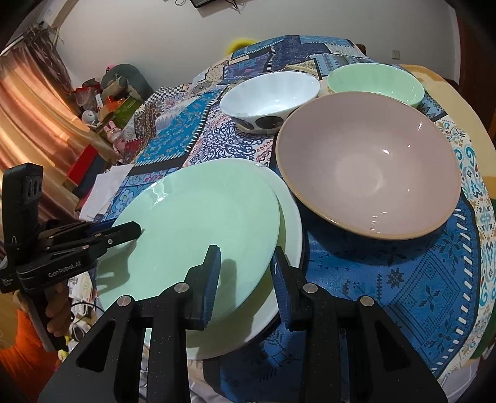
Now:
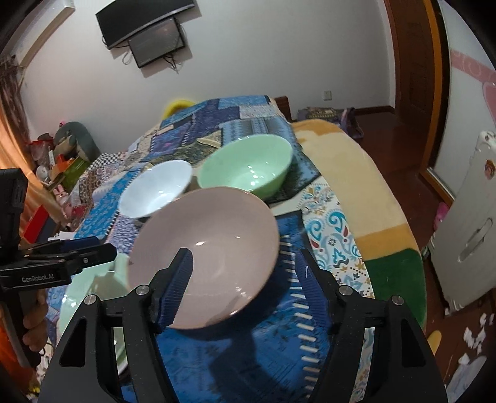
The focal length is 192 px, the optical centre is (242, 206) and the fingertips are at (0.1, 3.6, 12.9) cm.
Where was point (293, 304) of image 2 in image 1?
[456, 224]
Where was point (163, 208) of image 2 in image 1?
[303, 105]
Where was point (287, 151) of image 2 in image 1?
[416, 83]
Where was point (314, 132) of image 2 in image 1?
[428, 76]
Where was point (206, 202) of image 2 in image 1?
[359, 107]
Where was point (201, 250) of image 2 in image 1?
[351, 161]
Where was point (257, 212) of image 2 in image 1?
[421, 126]
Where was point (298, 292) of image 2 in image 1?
[459, 213]
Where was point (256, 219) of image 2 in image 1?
[420, 132]
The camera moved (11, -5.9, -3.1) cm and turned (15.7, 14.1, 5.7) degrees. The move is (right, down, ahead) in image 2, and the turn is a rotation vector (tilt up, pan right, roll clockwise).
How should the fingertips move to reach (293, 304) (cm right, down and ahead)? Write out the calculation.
In image 1: (456, 224)
Lens distortion: too large to triangulate
Depth ≈ 14.6 cm
Right of the camera ≈ 4.4 cm
Down from the camera ≈ 8.5 cm
Offset = (right, down, depth) - fingertips = (4.4, 8.5, 14.6) - (0.1, 3.6, 12.9) = (4.3, 4.9, 1.7) cm
Between the fingers? no
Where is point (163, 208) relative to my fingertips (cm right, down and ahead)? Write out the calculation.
In image 1: (303, 105)
Lens distortion: too large to triangulate
Depth ≈ 22.1 cm
Right of the camera ≈ -9.7 cm
Down from the camera ≈ 0.3 cm
Offset = (right, down, depth) - fingertips = (-9.7, 0.3, 22.1) - (0.1, 3.6, 12.9) = (-9.8, -3.3, 9.2) cm
Between the fingers? no
